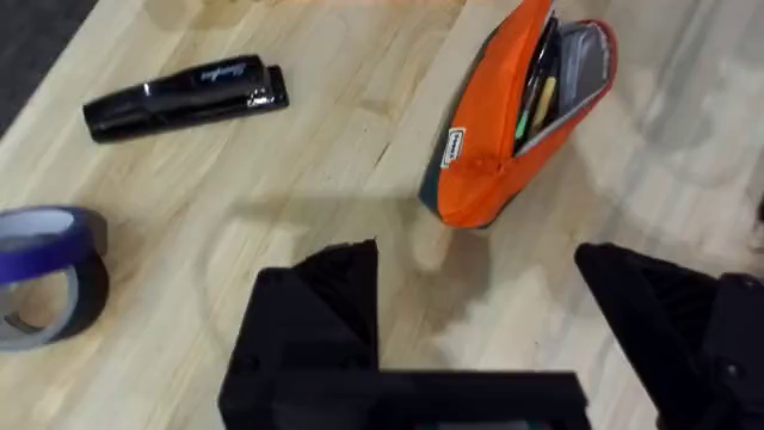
Question: Give me the longest visible dimension of the black stapler seen at (x=185, y=97). Use millimetres. Return JSON.
Answer: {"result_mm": 173}

Question: What distance is the black stapler seen at (x=185, y=97) from the camera at, in millimetres? Return JSON.
Answer: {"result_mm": 374}

